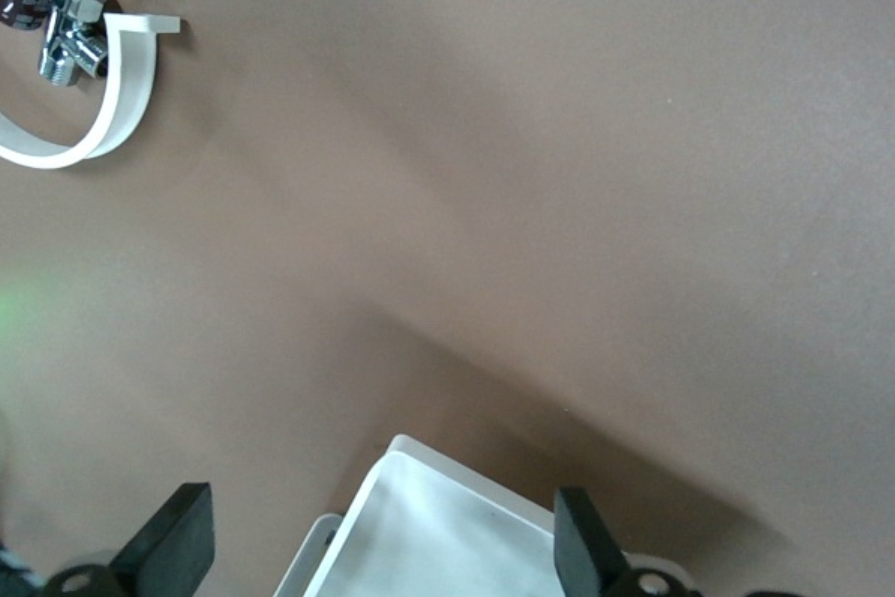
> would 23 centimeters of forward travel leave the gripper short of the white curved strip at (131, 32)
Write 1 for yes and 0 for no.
0
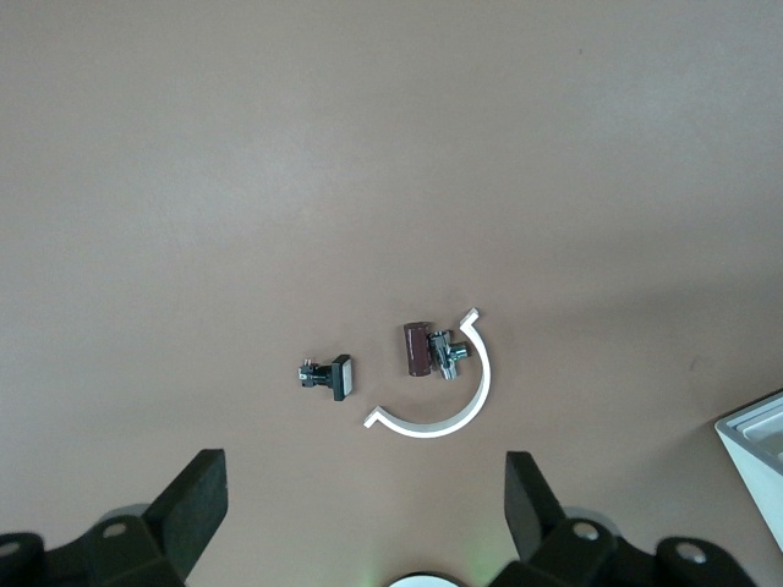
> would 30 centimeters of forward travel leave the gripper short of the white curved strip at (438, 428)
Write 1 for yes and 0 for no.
1
